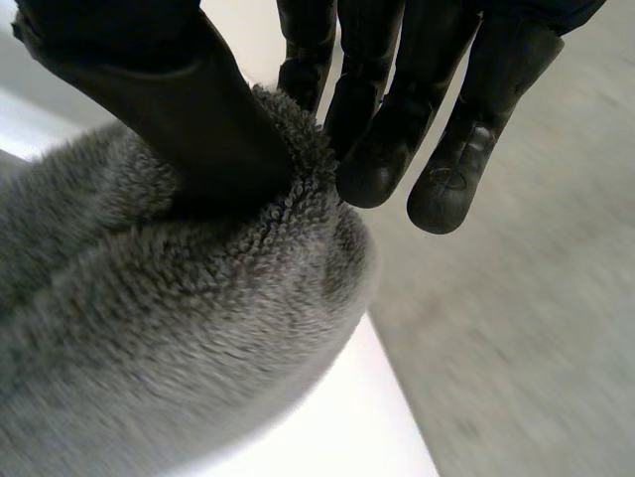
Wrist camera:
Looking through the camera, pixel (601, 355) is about 529mm away.
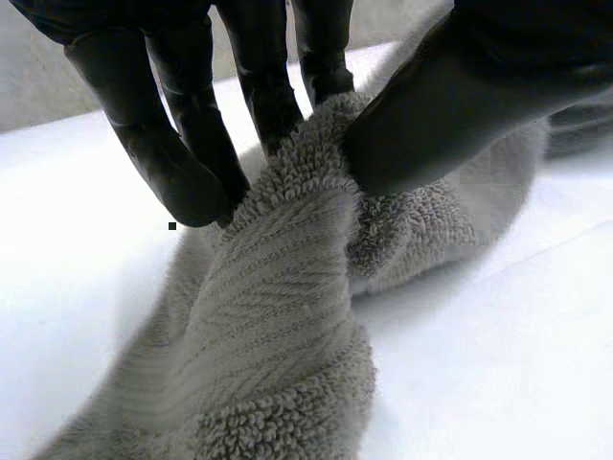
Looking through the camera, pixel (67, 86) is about 533mm away.
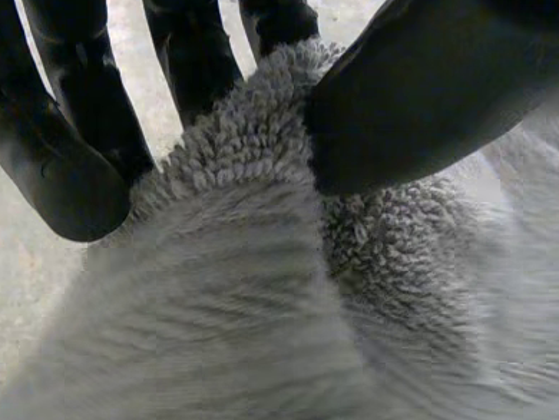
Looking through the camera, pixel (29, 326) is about 528mm away.
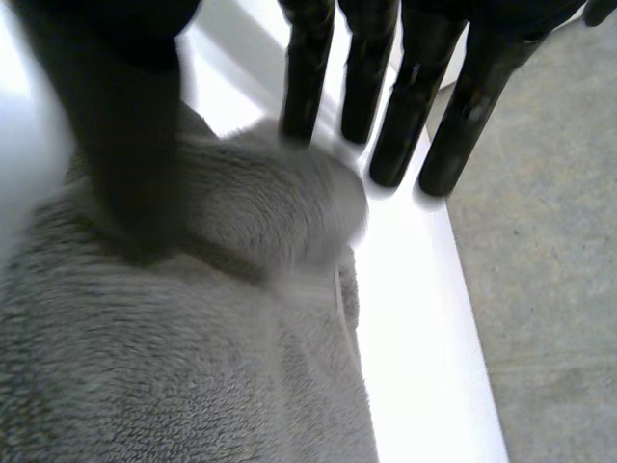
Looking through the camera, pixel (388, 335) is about 355mm away.
